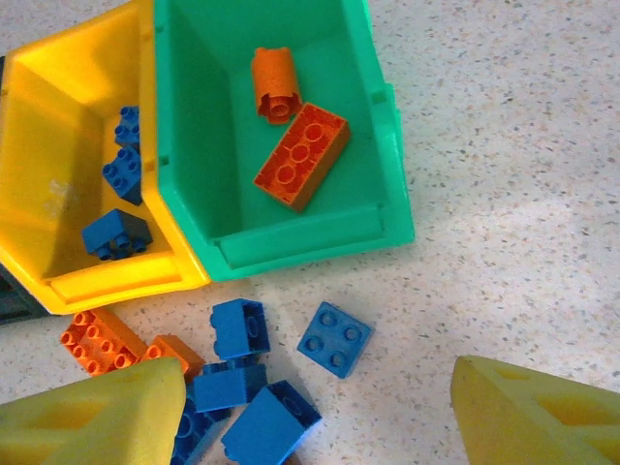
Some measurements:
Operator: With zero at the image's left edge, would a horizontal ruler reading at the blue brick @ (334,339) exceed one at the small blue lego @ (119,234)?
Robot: Yes.
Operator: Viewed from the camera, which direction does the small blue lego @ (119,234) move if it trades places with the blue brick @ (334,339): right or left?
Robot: Right.
